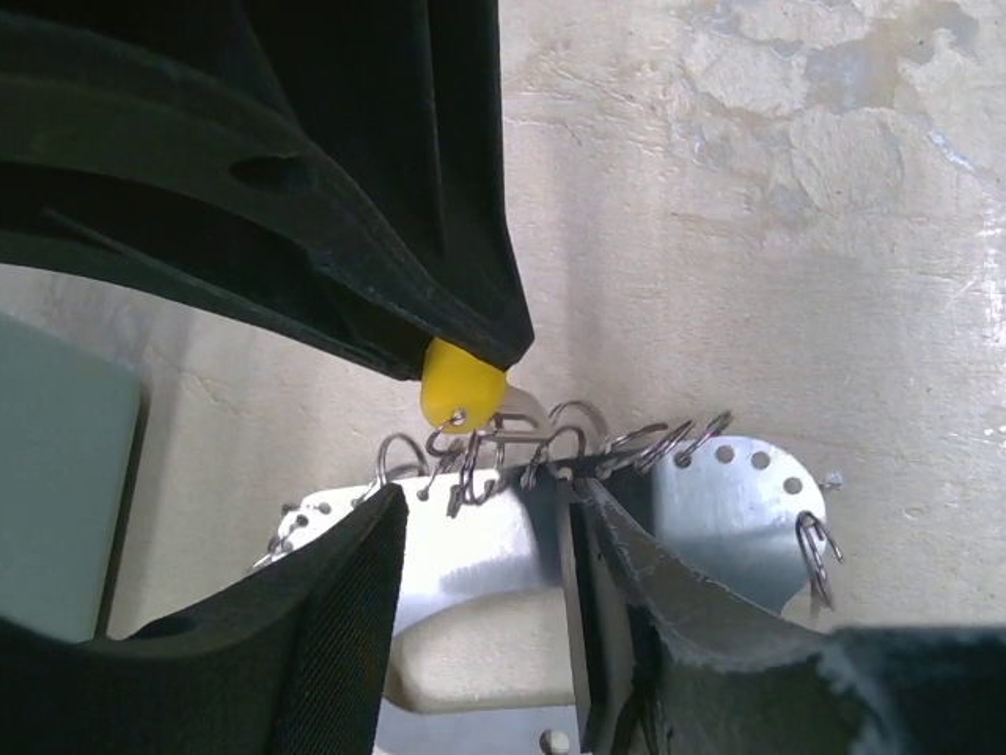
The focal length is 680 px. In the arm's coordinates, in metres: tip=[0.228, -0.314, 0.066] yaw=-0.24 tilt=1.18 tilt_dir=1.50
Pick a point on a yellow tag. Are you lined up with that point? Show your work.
Yellow tag: at (464, 386)
Where the gripper would land if it went straight down: (567, 519)
Error right in the picture ≈ 0.000 m
Error up in the picture ≈ 0.021 m
Picture right, in the arm's axes = (cos(yaw), sin(yaw)) = (cos(-0.24), sin(-0.24)) = (0.971, -0.238)
Picture up, in the arm's axes = (-sin(yaw), cos(yaw)) = (0.238, 0.971)
Move = error right * picture right + error up * picture up = 0.000 * (0.971, -0.238) + 0.021 * (0.238, 0.971) = (0.005, 0.020) m
Goal = tip + move = (0.228, -0.314) + (0.005, 0.020) = (0.233, -0.294) m
Length of the move = sqrt(0.005^2 + 0.020^2) = 0.021 m
Lined up (within 0.02 m)? 0.021 >= 0.02, so no
